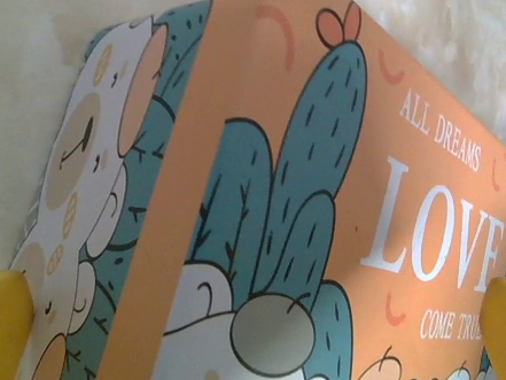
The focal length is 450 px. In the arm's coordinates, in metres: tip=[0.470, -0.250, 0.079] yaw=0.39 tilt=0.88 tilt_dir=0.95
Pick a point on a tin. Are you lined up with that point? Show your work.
Tin: at (351, 187)
Spot straight below the gripper: (256, 298)
Offset right in the picture ≈ 0.012 m
Offset up in the picture ≈ 0.023 m
Picture right, in the arm's axes = (cos(yaw), sin(yaw)) = (cos(0.39), sin(0.39)) = (0.925, 0.380)
Picture up, in the arm's axes = (-sin(yaw), cos(yaw)) = (-0.380, 0.925)
Move = offset right × picture right + offset up × picture up = 0.012 × (0.925, 0.380) + 0.023 × (-0.380, 0.925) = (0.002, 0.026) m
New position = tip + move = (0.470, -0.250) + (0.002, 0.026) = (0.472, -0.224) m
Length of the move = √(0.002² + 0.026²) = 0.026 m
Lined up (within 0.02 m)? 0.026 ≥ 0.02, so no
